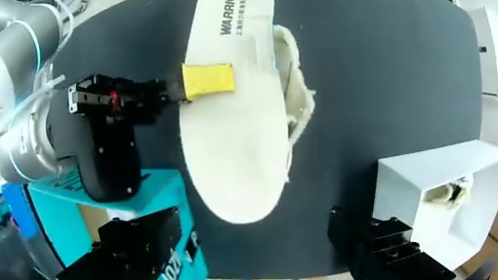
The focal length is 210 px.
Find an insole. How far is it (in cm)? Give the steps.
Pixel: (233, 95)
Opposite edges: (186, 96), (281, 86)
Apparent size = √((281 - 186)² + (96 - 86)²) = 96 px
True size ≈ 7.0 cm
Distance = focal length × true size / apparent size = 210 × 7.0 / 96 = 15.3 cm
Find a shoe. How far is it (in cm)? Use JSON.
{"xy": [299, 90], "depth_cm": 24.7}
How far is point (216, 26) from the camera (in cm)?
15.0
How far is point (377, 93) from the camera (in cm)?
31.7
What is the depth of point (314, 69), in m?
0.318
